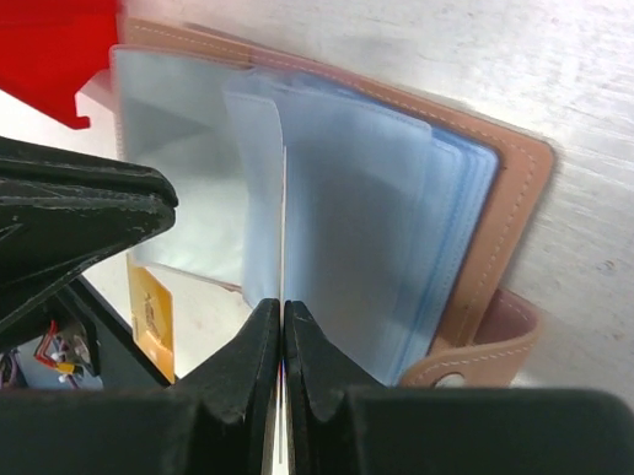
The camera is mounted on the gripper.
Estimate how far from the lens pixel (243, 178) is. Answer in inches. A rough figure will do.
I'd estimate 7 in.
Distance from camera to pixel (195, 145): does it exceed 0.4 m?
No
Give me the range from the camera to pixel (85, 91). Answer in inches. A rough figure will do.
About 11 in.
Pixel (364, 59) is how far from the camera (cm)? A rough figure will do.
Roughly 14 cm from the viewpoint.
